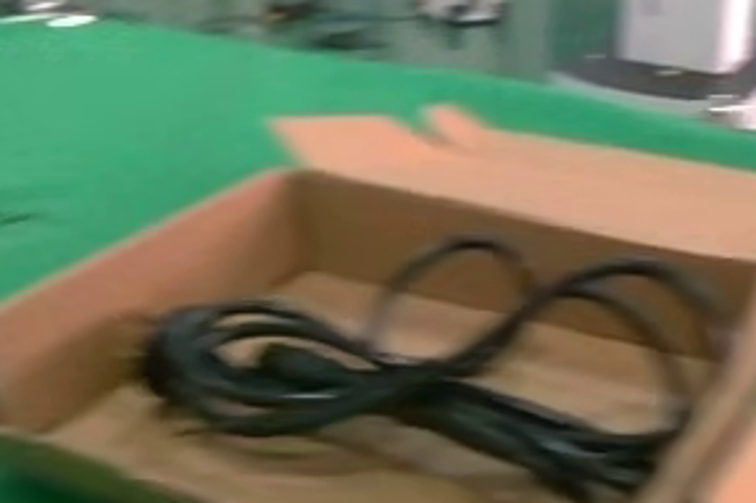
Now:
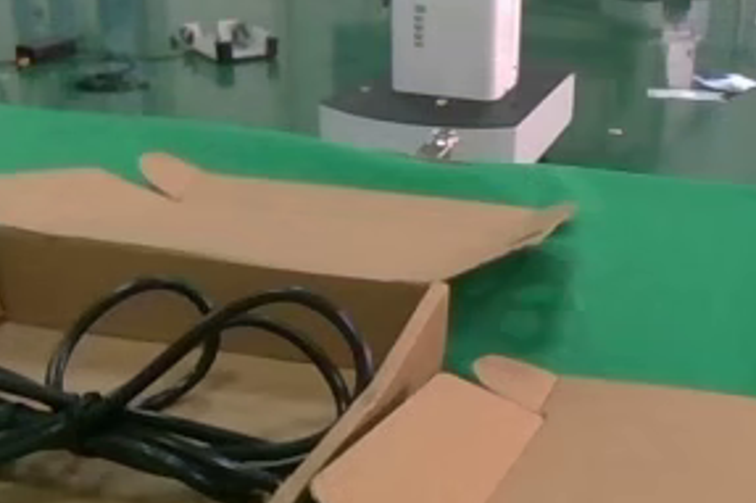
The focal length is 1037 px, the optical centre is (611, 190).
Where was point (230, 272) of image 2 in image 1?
[543, 235]
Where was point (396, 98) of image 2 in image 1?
[624, 67]
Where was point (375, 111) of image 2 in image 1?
[606, 79]
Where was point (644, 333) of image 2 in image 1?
out of view
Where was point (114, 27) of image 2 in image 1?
out of view
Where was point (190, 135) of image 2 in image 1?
[469, 89]
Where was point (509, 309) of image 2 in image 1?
out of view
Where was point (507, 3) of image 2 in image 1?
out of view
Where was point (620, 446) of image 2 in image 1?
out of view
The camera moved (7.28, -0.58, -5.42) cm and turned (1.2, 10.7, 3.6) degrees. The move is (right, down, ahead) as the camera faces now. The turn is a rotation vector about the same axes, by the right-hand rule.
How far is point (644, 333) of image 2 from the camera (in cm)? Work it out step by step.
Same point in image 1: out of view, so can't triangulate
Estimated depth ~ 55.8 cm
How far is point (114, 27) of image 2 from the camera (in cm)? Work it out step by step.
Same point in image 1: out of view, so can't triangulate
Estimated depth ~ 431.5 cm
